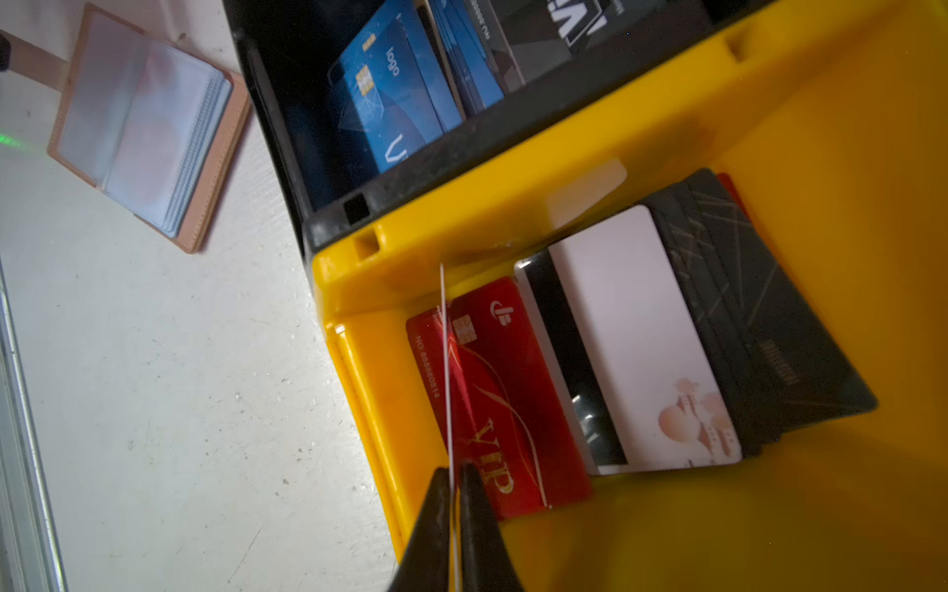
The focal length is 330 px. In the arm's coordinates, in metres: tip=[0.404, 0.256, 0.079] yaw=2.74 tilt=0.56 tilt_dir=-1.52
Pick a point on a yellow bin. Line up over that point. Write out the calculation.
Yellow bin: at (801, 531)
Where the gripper would land: (483, 424)
Gap right in the picture ≈ 0.091 m
Gap up in the picture ≈ -0.009 m
Picture right, in the arm's axes = (cos(yaw), sin(yaw)) = (cos(2.74), sin(2.74)) = (-0.920, 0.391)
Picture up, in the arm's axes = (-sin(yaw), cos(yaw)) = (-0.391, -0.920)
Move = gap right × picture right + gap up × picture up = 0.091 × (-0.920, 0.391) + (-0.009) × (-0.391, -0.920) = (-0.080, 0.044) m
Target = tip + move = (0.404, 0.256) + (-0.080, 0.044) = (0.324, 0.300) m
Length of the move = √((-0.080)² + 0.044²) = 0.091 m
Already lined up (within 0.02 m)? 0.091 ≥ 0.02, so no
